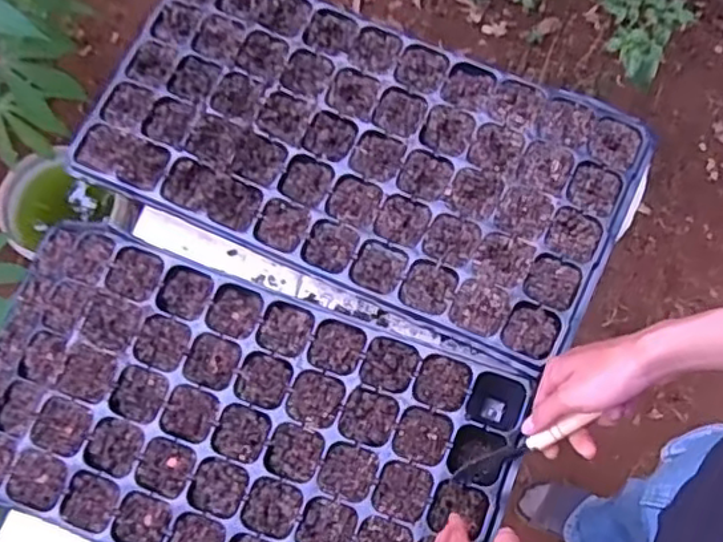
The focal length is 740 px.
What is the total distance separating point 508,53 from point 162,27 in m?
1.04

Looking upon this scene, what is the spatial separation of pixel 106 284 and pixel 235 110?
0.702ft

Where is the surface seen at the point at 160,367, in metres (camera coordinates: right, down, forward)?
(-0.184, 0.093, 0.704)

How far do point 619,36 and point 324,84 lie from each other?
18.48 inches

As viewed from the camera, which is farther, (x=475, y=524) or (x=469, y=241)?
(x=469, y=241)

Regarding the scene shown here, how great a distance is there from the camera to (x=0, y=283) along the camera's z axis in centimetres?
110.7

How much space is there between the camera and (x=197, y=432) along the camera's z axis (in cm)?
67.7

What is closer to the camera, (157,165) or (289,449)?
(289,449)

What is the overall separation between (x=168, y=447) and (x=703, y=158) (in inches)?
57.94

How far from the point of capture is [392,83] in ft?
2.53

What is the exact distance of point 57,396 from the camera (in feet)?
2.31

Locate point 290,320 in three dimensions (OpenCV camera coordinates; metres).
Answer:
(-0.064, 0.049, 0.703)

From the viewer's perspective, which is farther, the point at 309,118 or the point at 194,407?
the point at 309,118

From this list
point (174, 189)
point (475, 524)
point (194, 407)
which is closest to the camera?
point (475, 524)

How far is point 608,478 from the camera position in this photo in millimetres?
1306

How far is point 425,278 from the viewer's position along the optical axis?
695mm

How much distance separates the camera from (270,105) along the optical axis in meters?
0.78

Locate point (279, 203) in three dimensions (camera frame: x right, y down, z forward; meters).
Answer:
(-0.076, -0.061, 0.744)

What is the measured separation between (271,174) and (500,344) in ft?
0.92

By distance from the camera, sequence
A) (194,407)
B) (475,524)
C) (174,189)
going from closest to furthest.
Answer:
(475,524) < (194,407) < (174,189)

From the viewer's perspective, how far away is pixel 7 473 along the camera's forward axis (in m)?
0.69

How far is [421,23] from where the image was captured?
1.72 metres

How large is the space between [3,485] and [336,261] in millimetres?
362
